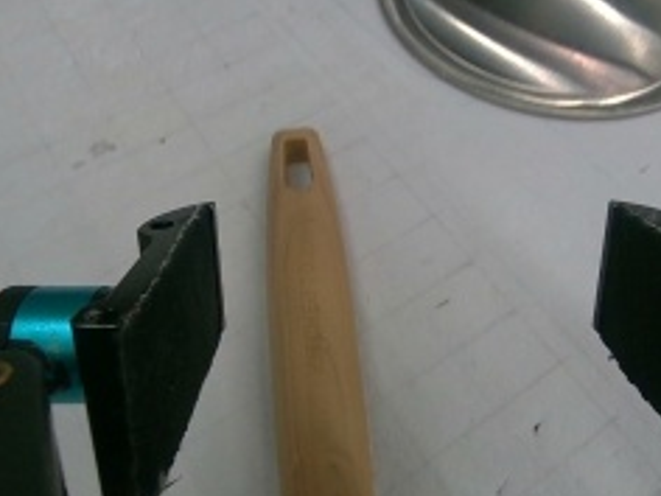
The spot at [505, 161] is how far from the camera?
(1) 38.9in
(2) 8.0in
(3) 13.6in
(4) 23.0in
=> 2
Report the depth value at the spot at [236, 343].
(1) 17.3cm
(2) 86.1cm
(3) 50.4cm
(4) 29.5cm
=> 1
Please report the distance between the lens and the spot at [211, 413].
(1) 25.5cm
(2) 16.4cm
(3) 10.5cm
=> 2
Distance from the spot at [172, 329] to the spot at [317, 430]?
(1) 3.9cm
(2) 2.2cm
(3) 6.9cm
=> 3
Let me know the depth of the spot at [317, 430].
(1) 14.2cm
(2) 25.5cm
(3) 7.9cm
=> 1
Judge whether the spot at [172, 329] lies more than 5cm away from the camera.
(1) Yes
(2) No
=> 1
